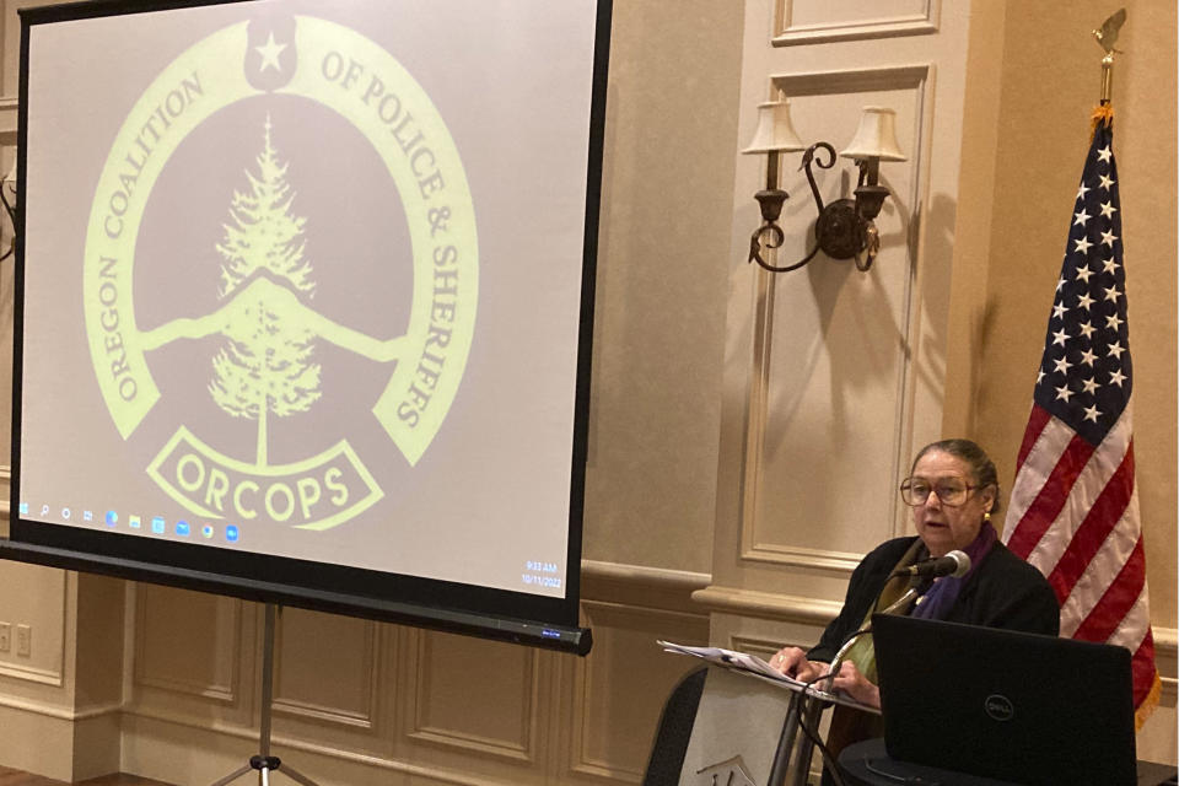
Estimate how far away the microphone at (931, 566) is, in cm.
242.6
